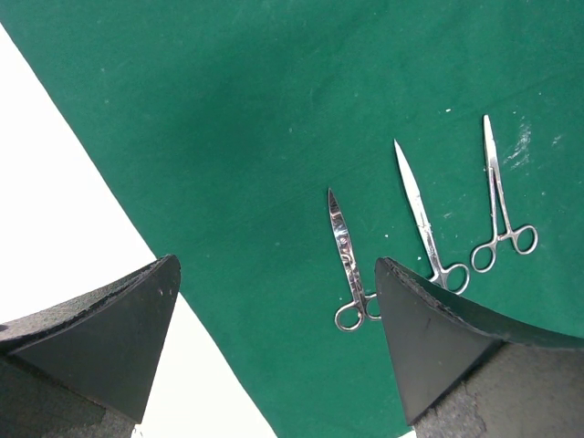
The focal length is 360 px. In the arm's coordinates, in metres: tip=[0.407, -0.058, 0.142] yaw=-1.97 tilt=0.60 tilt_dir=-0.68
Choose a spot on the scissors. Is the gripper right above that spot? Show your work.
Scissors: pixel (494, 171)
Going straight down, the gripper lands at: (255, 196)
Gap right in the image: about 0.195 m
Gap up in the image: about 0.014 m
Image right, in the arm's axes = (cos(yaw), sin(yaw)) = (cos(-1.97), sin(-1.97)) = (-0.389, -0.921)
Image up, in the arm's axes = (-sin(yaw), cos(yaw)) = (0.921, -0.389)
Move = gap right * image right + gap up * image up = 0.195 * (-0.389, -0.921) + 0.014 * (0.921, -0.389) = (-0.063, -0.185) m
New position = tip + move = (0.407, -0.058) + (-0.063, -0.185) = (0.344, -0.243) m
Length of the move = sqrt((-0.063)^2 + (-0.185)^2) = 0.195 m
Lined up (within 0.02 m)? 0.195 >= 0.02, so no
